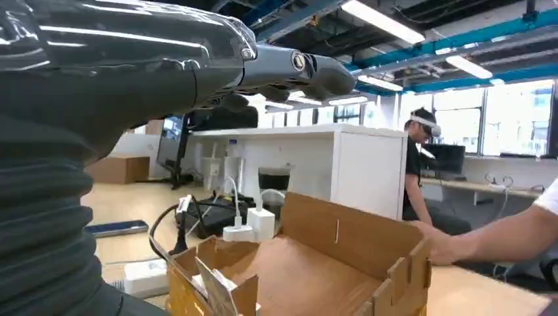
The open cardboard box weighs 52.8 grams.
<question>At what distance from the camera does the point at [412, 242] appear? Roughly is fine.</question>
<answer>about 26 cm</answer>
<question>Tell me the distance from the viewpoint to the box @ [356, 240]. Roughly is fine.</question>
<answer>about 30 cm</answer>
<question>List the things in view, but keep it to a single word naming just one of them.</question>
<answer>Box</answer>
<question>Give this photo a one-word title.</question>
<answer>Workshop</answer>
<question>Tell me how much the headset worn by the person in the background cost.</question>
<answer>I can't tell from the photo what the headset cost.</answer>
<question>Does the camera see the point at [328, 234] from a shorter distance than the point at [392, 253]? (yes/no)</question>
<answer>no</answer>
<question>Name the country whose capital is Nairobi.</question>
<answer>Kenya</answer>
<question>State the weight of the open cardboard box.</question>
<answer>52.8 grams</answer>
